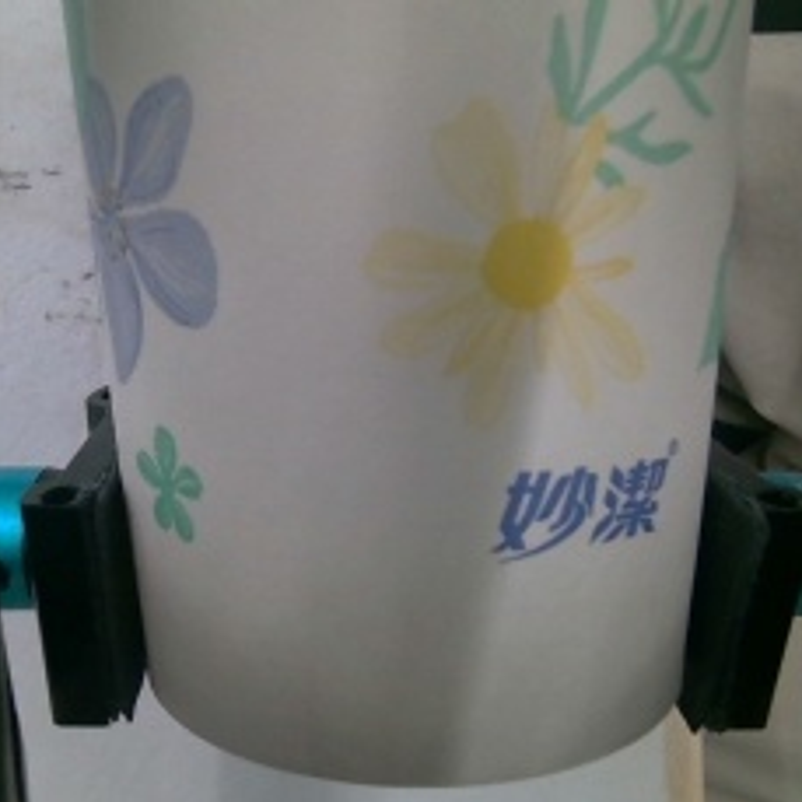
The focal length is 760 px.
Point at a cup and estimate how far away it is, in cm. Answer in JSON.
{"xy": [411, 201], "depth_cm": 4.4}
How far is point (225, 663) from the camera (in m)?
0.06
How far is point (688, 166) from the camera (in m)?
0.05
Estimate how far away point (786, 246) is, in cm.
32.4
